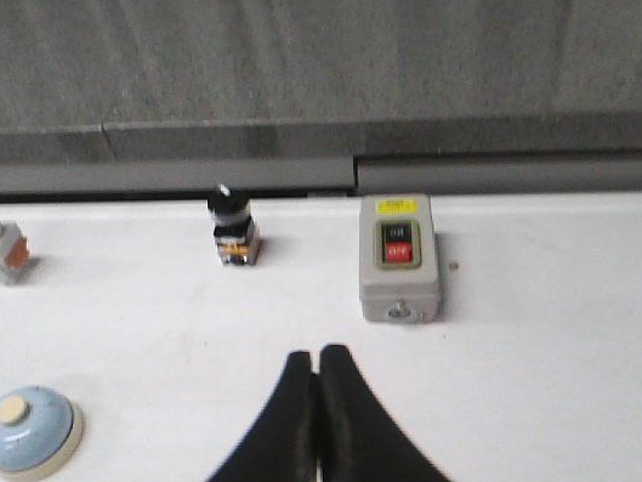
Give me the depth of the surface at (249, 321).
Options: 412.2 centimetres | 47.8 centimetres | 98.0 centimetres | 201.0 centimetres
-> 47.8 centimetres
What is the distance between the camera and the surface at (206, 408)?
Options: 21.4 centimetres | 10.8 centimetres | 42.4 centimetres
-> 42.4 centimetres
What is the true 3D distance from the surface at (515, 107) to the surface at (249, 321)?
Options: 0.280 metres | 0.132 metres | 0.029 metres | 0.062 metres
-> 0.280 metres
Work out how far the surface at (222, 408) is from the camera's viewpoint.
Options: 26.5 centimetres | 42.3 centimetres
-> 42.3 centimetres
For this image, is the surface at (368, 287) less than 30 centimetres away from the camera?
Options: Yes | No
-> No
